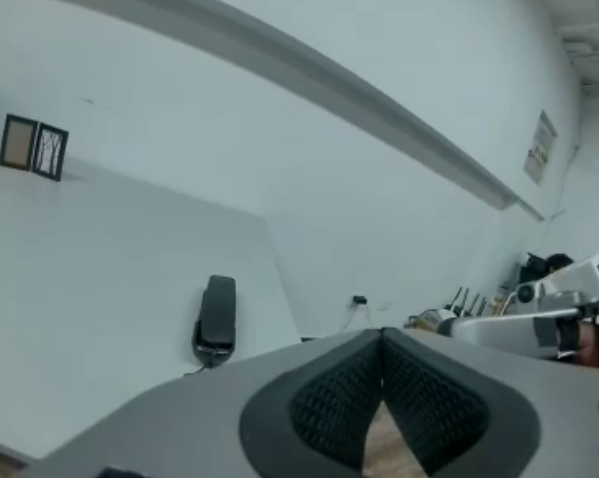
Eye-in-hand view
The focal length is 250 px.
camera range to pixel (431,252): 1380 mm
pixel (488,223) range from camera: 1432 mm
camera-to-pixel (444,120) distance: 934 mm
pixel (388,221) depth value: 1226 mm
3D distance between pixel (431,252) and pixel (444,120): 816 mm
